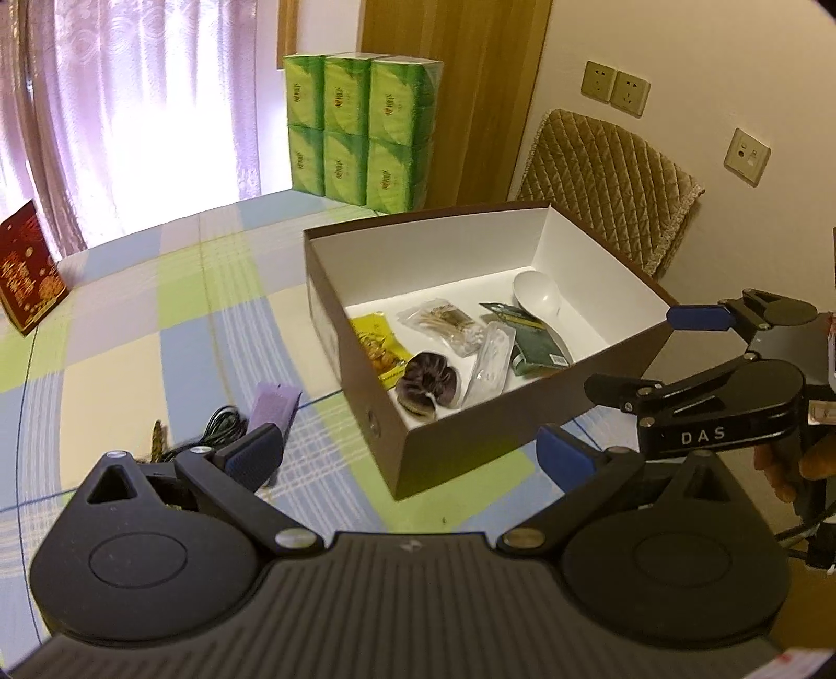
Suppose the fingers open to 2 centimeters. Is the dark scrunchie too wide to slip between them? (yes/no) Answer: yes
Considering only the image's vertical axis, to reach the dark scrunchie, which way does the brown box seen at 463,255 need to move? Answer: down
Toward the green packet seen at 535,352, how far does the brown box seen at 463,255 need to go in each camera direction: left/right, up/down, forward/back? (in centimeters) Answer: right: 6.7; down: 12.1; back: 9.0
